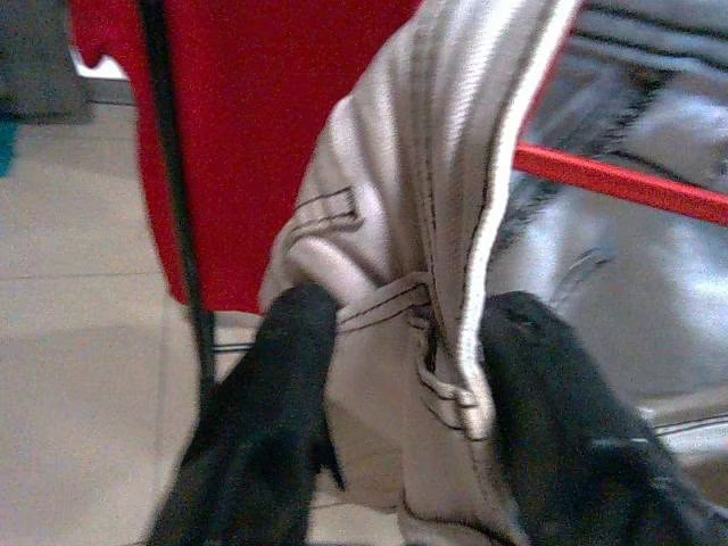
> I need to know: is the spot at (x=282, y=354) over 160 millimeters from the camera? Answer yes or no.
No.
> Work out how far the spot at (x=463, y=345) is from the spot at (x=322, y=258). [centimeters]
Around 4.8 centimeters, point to point.
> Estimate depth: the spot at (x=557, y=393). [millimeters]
It's 64 millimeters away.
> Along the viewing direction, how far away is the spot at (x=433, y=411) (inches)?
The depth is 3.2 inches.
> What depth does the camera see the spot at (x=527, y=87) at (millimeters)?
72 millimeters or so.
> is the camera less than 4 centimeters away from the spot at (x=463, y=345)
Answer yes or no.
No.
